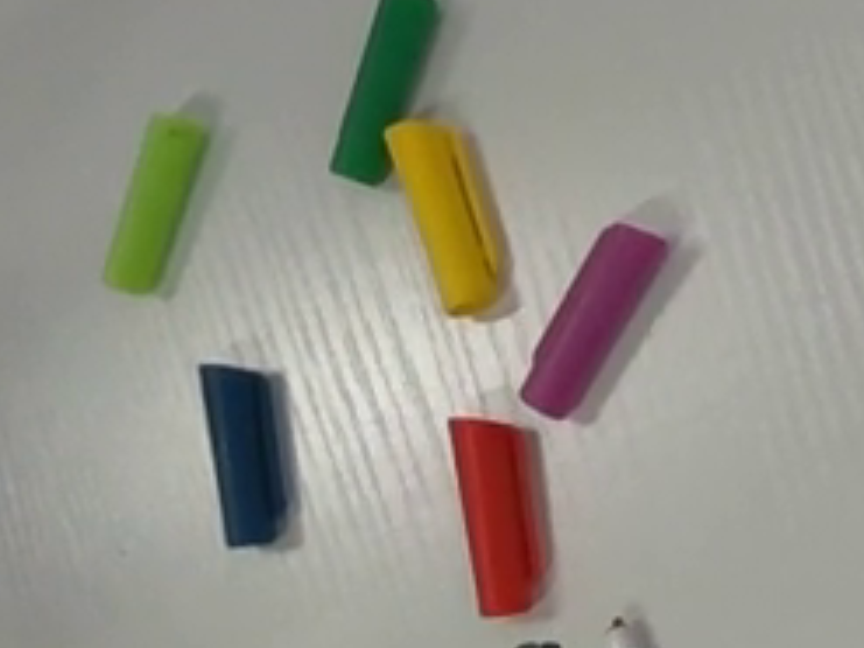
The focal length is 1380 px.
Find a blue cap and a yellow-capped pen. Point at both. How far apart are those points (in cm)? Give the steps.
Blue cap: pixel (239, 397), depth ≈ 30.4 cm
Yellow-capped pen: pixel (435, 159), depth ≈ 28.3 cm
Difference in the image plane ≈ 6.6 cm
Depth difference = 30.4 - 28.3 = 2.1 cm
Total distance = √(difference in the image plane² + depth difference²) = √(6.6² + 2.1²) = 6.9 cm
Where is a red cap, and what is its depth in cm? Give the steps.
Location: (487, 450)
Opposite edges: (487, 423), (519, 613)
Span in the image = √((519 - 487)² + (613 - 423)²) = 193 px
Real span ≈ 3.9 cm
Depth = focal length · real span / span in the image = 1380 · 3.9 / 193 = 27.9 cm
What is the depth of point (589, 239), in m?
0.280
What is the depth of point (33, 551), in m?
0.336
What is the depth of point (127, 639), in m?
0.325
